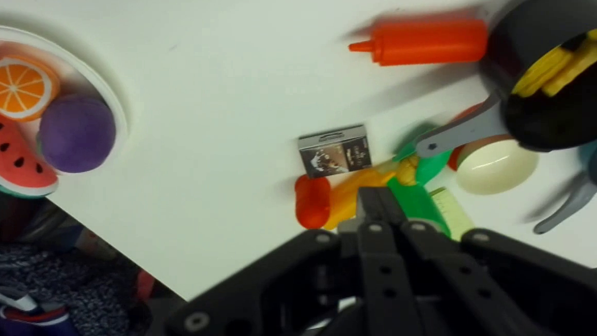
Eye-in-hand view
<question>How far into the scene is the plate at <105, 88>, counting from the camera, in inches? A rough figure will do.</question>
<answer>15</answer>
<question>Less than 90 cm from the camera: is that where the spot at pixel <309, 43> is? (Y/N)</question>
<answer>Y</answer>
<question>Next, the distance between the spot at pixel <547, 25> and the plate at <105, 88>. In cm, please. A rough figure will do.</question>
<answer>40</answer>
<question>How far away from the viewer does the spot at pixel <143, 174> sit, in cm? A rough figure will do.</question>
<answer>47</answer>
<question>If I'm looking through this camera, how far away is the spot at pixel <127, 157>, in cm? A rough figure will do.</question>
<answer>45</answer>
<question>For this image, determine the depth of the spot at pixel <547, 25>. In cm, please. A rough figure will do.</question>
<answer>29</answer>
